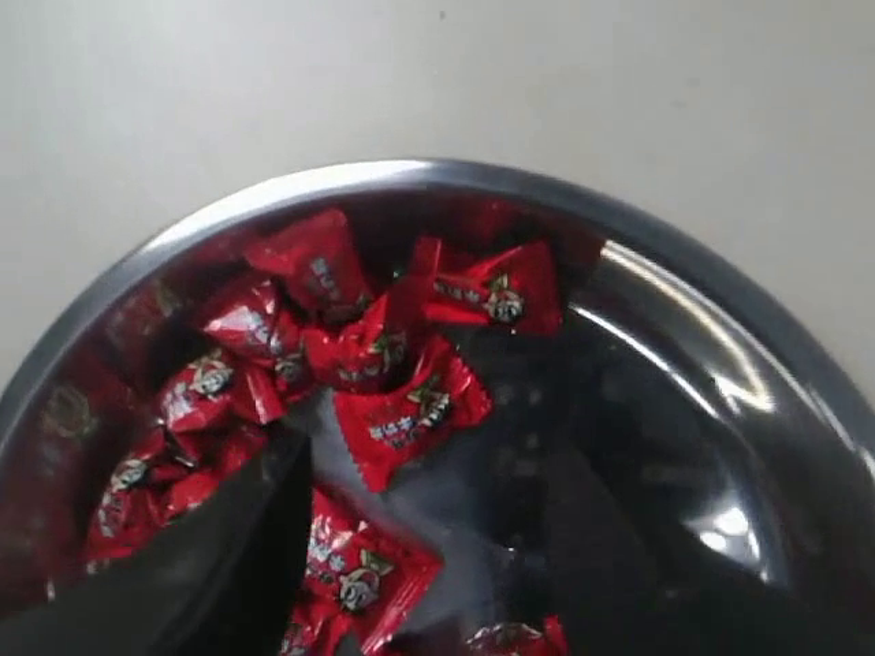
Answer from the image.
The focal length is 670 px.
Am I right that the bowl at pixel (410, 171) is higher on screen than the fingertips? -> yes
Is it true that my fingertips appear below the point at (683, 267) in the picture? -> yes
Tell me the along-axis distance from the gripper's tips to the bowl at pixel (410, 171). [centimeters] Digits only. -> 6.0
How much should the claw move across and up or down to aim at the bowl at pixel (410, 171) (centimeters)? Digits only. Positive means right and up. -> (-0.5, 4.4)
